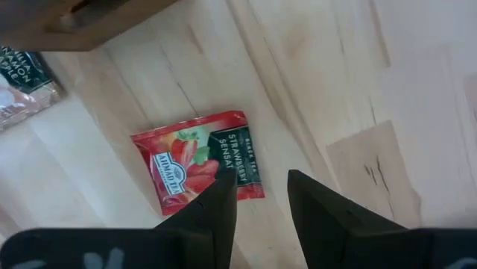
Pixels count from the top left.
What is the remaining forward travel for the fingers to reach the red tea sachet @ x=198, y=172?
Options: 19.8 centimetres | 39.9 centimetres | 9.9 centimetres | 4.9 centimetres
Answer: 4.9 centimetres
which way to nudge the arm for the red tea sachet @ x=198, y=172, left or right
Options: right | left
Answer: left
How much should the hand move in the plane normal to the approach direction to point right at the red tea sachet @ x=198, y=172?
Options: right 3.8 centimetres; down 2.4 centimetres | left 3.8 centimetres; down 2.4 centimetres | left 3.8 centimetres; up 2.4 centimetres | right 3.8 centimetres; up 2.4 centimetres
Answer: left 3.8 centimetres; down 2.4 centimetres
